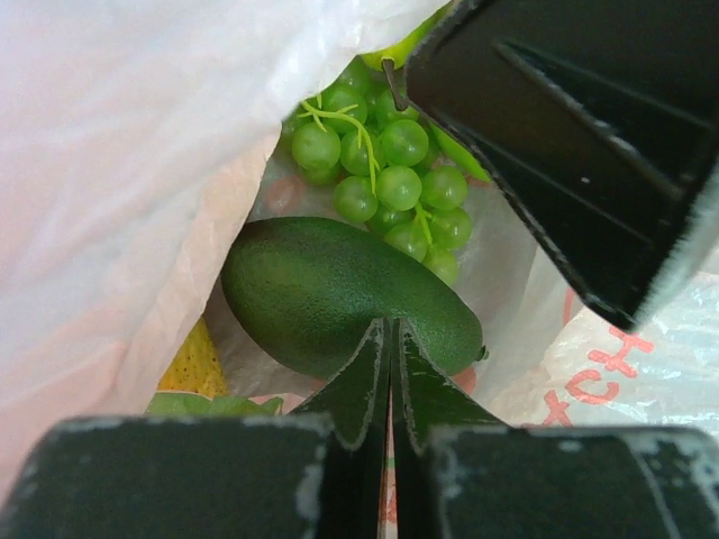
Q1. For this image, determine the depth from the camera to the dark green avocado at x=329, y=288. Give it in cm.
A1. 15.1 centimeters

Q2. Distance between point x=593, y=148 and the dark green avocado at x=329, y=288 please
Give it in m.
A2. 0.095 meters

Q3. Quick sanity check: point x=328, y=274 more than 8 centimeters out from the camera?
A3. Yes

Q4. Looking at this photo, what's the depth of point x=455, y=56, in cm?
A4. 9.3 centimeters

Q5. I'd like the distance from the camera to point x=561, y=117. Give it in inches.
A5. 3.0 inches

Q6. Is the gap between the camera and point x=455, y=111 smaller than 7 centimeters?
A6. No

